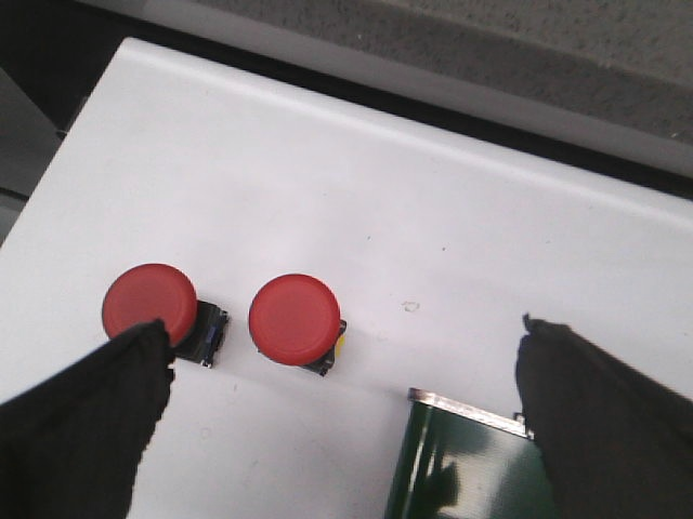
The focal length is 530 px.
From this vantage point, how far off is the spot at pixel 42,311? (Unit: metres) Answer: 0.290 metres.
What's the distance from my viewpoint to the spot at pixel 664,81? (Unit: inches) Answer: 9.4 inches.
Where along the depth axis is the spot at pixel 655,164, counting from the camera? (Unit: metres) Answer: 0.318 metres.
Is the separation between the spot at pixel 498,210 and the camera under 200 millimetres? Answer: No.
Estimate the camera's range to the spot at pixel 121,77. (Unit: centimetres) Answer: 34.5 centimetres.
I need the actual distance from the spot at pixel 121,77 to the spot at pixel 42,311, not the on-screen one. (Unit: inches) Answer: 6.1 inches.
